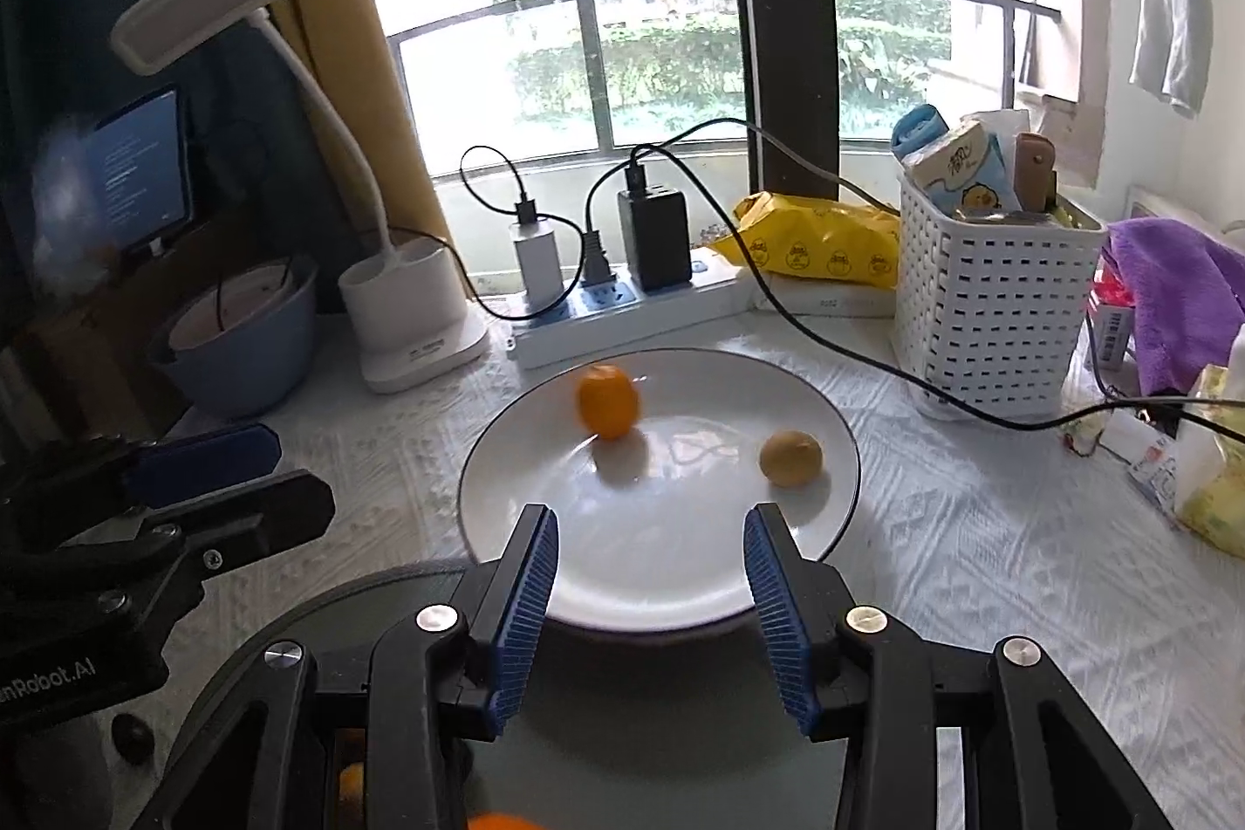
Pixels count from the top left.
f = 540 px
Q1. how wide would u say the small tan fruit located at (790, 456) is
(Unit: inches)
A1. Something like 1.2 inches.

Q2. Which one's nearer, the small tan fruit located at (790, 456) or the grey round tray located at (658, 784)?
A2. The grey round tray is nearer.

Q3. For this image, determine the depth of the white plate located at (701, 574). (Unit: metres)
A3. Approximately 0.206 metres.

